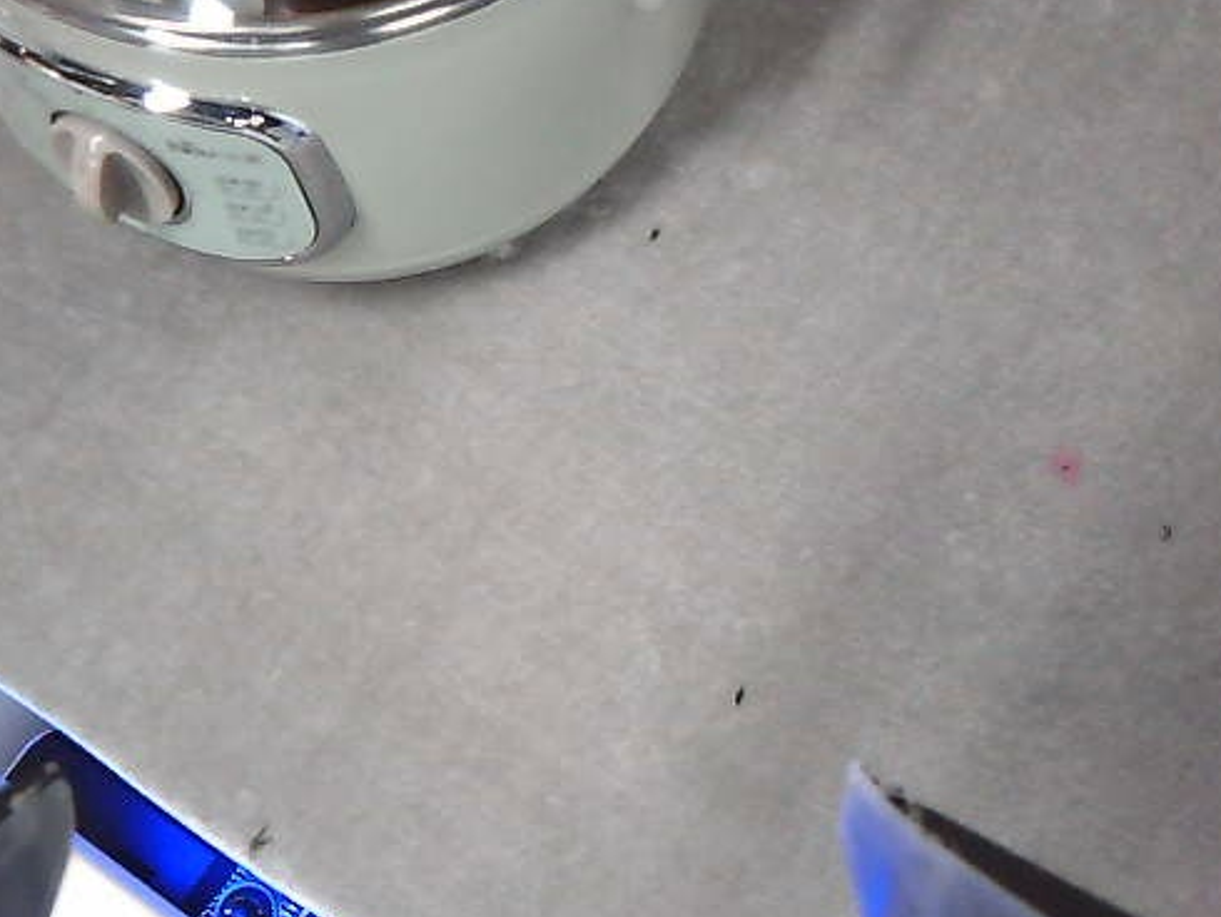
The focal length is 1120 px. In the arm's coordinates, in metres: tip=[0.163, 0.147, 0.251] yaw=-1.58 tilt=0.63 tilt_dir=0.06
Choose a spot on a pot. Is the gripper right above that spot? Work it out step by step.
Pot: pixel (389, 163)
Going straight down, the gripper lands at: (514, 868)
Gap right in the image ~ -0.035 m
Gap up in the image ~ 0.192 m
Image right, in the arm's axes = (cos(yaw), sin(yaw)) = (cos(-1.58), sin(-1.58)) = (-0.009, -1.000)
Image up, in the arm's axes = (-sin(yaw), cos(yaw)) = (1.000, -0.009)
Move = gap right * image right + gap up * image up = -0.035 * (-0.009, -1.000) + 0.192 * (1.000, -0.009) = (0.192, 0.033) m
Goal = tip + move = (0.163, 0.147) + (0.192, 0.033) = (0.355, 0.180) m
Length of the move = sqrt(0.192**2 + 0.033**2) = 0.195 m
Lined up (within 0.02 m)? 0.195 >= 0.02, so no
